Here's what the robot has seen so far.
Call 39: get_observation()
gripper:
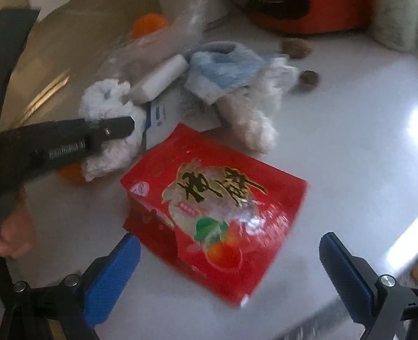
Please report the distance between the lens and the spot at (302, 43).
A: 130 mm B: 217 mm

B

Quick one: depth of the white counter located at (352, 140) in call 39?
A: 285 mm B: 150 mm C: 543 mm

B

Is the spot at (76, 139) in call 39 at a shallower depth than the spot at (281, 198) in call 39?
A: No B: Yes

B

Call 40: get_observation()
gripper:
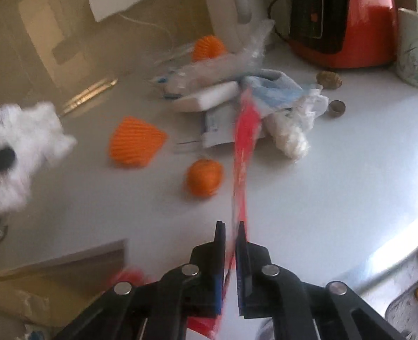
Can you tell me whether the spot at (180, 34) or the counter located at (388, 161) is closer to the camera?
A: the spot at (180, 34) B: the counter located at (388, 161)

B

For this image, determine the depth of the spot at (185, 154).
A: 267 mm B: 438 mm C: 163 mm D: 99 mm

A

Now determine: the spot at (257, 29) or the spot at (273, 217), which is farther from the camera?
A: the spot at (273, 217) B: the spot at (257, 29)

B

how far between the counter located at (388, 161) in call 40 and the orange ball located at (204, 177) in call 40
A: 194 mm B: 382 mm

A

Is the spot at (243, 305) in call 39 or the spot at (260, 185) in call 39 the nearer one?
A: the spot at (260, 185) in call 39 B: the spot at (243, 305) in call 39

B

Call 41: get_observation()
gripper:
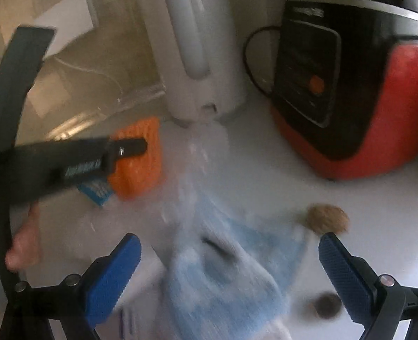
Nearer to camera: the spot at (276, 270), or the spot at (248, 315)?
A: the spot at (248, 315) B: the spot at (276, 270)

A

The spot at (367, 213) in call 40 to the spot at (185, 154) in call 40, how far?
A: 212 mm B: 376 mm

A

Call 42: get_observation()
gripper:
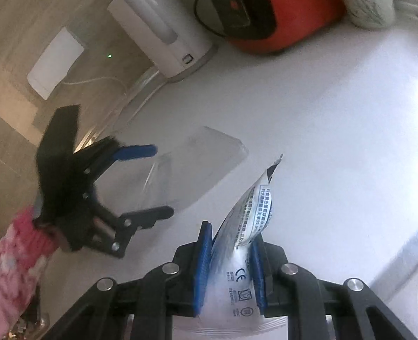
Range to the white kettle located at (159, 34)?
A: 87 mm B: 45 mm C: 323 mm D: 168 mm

C

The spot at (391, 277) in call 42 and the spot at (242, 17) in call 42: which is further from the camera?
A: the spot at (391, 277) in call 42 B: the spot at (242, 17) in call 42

B

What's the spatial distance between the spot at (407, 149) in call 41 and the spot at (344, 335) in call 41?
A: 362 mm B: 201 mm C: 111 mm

B

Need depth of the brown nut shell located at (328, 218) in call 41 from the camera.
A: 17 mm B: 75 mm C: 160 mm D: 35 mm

C

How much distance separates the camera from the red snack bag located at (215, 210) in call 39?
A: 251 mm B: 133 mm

B

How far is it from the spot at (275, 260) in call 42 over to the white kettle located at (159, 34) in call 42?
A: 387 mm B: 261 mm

A

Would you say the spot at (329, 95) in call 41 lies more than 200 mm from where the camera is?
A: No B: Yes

A

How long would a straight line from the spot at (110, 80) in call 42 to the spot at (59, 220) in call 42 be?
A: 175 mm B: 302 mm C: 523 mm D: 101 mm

C

